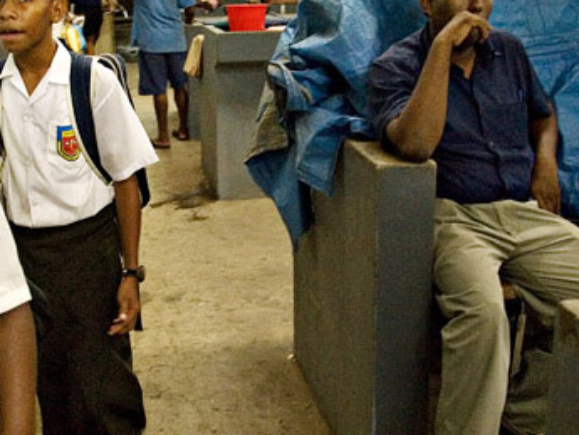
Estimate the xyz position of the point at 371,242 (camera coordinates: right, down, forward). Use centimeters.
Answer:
(22, 7, 224)

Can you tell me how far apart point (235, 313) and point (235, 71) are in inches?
74.8

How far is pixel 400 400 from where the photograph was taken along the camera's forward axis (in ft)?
7.70

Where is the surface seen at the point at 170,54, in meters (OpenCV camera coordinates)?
(-1.00, -1.37, 6.59)

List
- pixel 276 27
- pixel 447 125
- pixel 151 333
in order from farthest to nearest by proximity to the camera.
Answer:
1. pixel 276 27
2. pixel 151 333
3. pixel 447 125

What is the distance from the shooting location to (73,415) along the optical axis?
2233 millimetres

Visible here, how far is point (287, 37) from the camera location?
311cm

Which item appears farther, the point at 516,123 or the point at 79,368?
the point at 516,123

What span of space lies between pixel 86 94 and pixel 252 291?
2130 mm

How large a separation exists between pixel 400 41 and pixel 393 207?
794 mm

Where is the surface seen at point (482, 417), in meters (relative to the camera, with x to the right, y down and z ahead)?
(0.50, 0.53, 2.23)

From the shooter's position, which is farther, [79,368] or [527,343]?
[527,343]

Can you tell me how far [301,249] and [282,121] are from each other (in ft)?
1.69

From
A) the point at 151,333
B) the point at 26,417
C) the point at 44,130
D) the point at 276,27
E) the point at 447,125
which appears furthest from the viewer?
the point at 276,27

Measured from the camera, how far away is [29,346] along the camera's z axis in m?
1.32

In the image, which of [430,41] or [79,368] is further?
[430,41]

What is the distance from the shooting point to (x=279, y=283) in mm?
4113

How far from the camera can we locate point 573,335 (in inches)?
53.5

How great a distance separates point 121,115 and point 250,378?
146 cm

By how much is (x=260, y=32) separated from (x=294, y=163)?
233cm

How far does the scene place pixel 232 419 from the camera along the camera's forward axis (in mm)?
2856

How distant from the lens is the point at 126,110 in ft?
6.74

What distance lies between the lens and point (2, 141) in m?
2.03
